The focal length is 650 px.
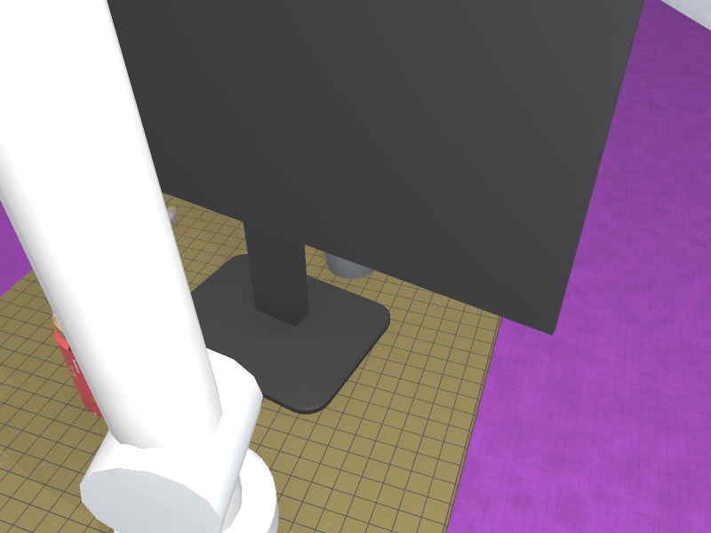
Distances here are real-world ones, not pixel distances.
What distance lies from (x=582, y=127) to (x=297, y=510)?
0.375 m

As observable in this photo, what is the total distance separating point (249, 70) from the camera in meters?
0.518

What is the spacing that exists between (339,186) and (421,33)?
0.153m

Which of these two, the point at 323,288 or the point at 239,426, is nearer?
the point at 239,426

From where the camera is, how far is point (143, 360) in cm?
36.2

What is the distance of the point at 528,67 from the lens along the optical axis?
0.400m

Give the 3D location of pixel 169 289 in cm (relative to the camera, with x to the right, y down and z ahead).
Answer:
(-10.1, 1.2, 35.3)

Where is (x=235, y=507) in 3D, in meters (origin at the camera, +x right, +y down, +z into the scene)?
(-0.092, 0.184, 0.497)

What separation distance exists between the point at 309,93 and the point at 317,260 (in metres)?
0.328

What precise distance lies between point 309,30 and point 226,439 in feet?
0.961

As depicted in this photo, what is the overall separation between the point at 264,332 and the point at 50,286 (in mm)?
372

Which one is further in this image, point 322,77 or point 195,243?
point 195,243

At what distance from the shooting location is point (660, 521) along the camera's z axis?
1.413 meters

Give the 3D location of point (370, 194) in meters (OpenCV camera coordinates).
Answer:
(0.012, -0.058, 0.526)

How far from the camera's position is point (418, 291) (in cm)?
75.7

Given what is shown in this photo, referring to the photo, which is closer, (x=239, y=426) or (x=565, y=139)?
(x=565, y=139)

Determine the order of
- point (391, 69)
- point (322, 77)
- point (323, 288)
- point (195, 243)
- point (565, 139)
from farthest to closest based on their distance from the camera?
point (195, 243)
point (323, 288)
point (322, 77)
point (391, 69)
point (565, 139)

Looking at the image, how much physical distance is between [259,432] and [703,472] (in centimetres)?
130.9

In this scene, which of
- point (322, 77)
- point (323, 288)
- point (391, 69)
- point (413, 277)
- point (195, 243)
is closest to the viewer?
point (391, 69)

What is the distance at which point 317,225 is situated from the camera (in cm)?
57.8

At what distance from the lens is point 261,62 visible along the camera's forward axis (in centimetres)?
50.7

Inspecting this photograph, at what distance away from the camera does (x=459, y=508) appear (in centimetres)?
143.7

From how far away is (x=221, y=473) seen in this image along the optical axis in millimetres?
426
